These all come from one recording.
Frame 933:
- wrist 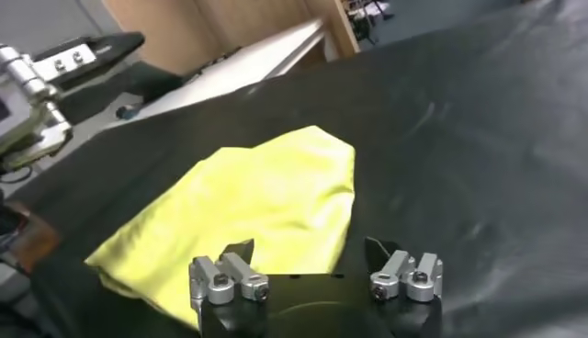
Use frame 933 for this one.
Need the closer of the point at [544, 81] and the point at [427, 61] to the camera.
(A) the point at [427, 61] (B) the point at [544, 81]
(B) the point at [544, 81]
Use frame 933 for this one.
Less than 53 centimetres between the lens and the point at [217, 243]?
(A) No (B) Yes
(B) Yes
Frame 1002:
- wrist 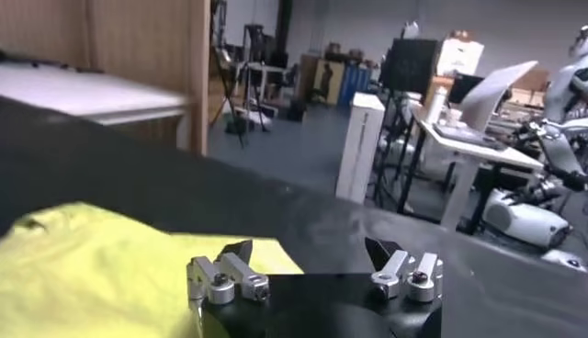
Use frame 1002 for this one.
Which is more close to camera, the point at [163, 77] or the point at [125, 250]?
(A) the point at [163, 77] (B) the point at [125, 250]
(B) the point at [125, 250]
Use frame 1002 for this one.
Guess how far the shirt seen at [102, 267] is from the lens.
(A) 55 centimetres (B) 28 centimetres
(B) 28 centimetres
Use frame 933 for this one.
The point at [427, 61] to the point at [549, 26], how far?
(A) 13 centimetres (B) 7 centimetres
(A) 13 centimetres
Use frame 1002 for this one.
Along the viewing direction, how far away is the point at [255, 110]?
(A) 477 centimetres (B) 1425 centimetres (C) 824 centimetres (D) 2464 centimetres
(A) 477 centimetres
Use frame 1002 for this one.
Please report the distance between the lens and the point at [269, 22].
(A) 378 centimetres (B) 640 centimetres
(B) 640 centimetres
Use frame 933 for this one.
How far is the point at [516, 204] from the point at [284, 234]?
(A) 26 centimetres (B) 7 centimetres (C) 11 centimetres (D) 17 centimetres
(D) 17 centimetres
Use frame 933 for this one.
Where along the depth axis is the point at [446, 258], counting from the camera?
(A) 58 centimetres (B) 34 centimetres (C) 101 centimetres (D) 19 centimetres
(D) 19 centimetres
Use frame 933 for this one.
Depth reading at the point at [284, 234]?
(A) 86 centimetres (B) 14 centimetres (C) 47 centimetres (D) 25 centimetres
(D) 25 centimetres
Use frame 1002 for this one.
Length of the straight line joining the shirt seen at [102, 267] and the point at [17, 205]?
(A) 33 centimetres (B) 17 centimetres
(B) 17 centimetres
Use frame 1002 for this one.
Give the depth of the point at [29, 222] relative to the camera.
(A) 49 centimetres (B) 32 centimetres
(B) 32 centimetres
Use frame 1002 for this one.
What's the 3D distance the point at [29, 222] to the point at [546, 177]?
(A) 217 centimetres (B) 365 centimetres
(A) 217 centimetres
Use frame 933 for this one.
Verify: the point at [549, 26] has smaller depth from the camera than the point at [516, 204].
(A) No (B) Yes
(A) No
